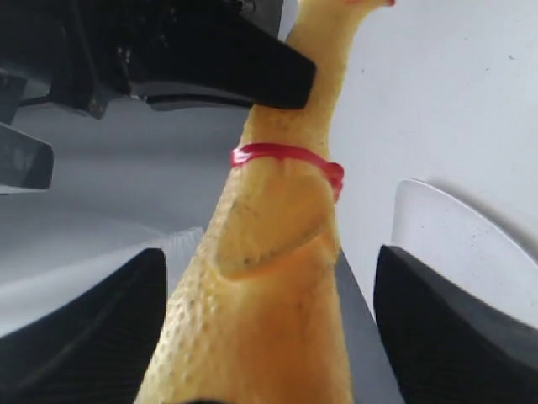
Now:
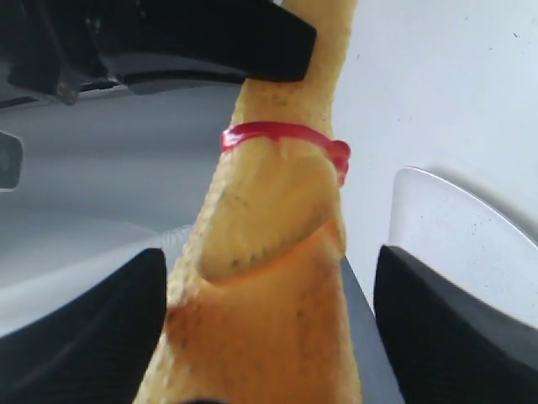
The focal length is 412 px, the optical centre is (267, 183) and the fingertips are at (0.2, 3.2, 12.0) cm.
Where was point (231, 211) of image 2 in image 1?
[242, 219]
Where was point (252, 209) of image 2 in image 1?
[260, 218]
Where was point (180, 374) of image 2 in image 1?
[199, 352]
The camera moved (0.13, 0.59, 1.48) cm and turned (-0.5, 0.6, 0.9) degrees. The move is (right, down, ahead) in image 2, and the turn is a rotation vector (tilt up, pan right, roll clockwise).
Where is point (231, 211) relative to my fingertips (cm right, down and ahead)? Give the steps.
Match in image 1: (242, 219)
Lens distortion: small
Without the rotation = (242, 219) rotated by (0.5, -0.6, -0.9) degrees = (238, 216)
Shift in x = 238 - 231 = 7 px, too small to triangulate
Estimated depth: about 11.3 cm
Right of the camera = (x - centre x) * depth / focal length = (231 - 267) * 11.3 / 412 = -1.0 cm
Down from the camera = (y - centre y) * depth / focal length = (211 - 183) * 11.3 / 412 = 0.8 cm
Offset = (right, down, depth) - fingertips = (-1.0, 0.8, 11.3) - (0.2, 3.2, 12.0) = (-1.2, -2.4, -0.7) cm
Between the fingers? no
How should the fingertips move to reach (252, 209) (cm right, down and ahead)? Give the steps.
Match in image 1: (260, 218)
Lens distortion: small
Without the rotation = (260, 218) rotated by (0.5, -0.6, -0.9) degrees = (256, 215)
Shift in y = 215 - 209 = 6 px, too small to triangulate
Estimated depth: about 11.3 cm
Right of the camera = (x - centre x) * depth / focal length = (252 - 267) * 11.3 / 412 = -0.4 cm
Down from the camera = (y - centre y) * depth / focal length = (209 - 183) * 11.3 / 412 = 0.7 cm
Offset = (right, down, depth) - fingertips = (-0.4, 0.7, 11.3) - (0.2, 3.2, 12.0) = (-0.6, -2.5, -0.7) cm
Between the fingers? no
